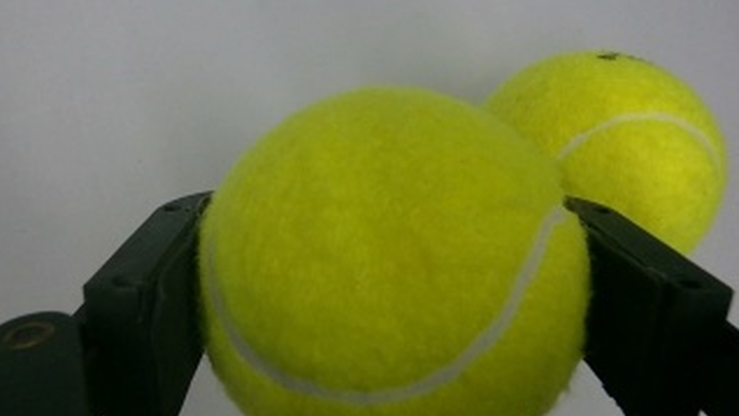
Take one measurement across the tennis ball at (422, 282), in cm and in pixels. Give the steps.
Physical size ≈ 5.8 cm
Endpoints: (203, 282), (586, 282)
Size in pixels = 586 - 203 = 383 px
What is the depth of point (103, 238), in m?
0.150
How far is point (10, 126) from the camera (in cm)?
14.7
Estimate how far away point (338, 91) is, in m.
0.167
